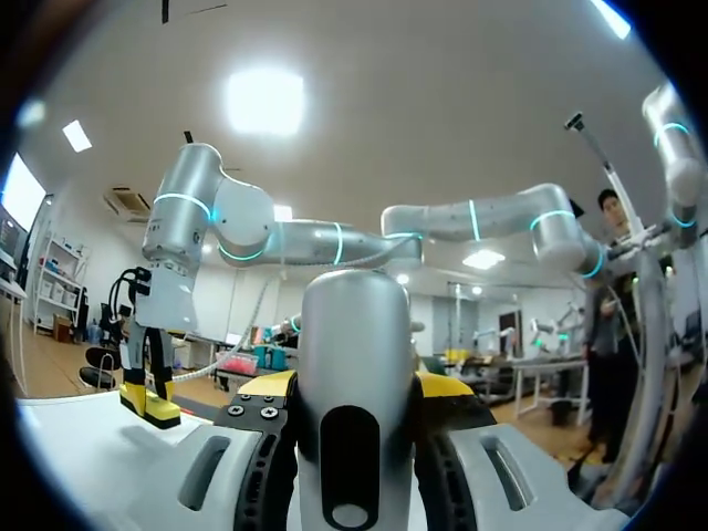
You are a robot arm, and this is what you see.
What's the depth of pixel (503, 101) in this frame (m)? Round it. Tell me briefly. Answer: Its depth is about 1.2 m.
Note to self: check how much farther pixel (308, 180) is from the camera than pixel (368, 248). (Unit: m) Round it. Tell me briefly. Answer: About 1.9 m further away.
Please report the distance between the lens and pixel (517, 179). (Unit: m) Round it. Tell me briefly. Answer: I'd say 2.0 m.
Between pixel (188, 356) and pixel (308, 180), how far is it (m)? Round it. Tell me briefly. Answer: Looks like 4.3 m.
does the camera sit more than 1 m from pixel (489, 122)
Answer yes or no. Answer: yes
